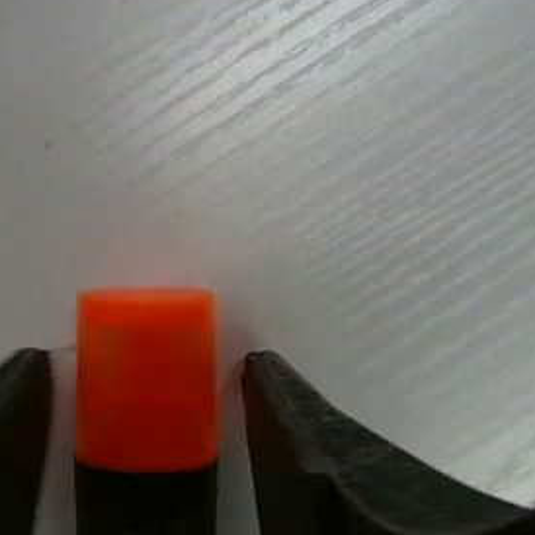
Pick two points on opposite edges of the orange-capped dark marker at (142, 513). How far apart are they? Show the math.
True size ≈ 2.6 cm
Edge pixels: (77, 513), (213, 513)
Size in pixels = 213 - 77 = 136 px
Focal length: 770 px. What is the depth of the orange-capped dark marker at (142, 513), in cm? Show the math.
Depth = focal length · true size / size in pixels = 770 · 2.6 / 136 = 14.7 cm
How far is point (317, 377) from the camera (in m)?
0.152
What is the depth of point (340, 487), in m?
0.079
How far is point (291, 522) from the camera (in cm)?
9.4
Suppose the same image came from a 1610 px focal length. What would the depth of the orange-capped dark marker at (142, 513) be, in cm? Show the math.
Depth = focal length · true size / size in pixels = 1610 · 2.6 / 136 = 30.8 cm
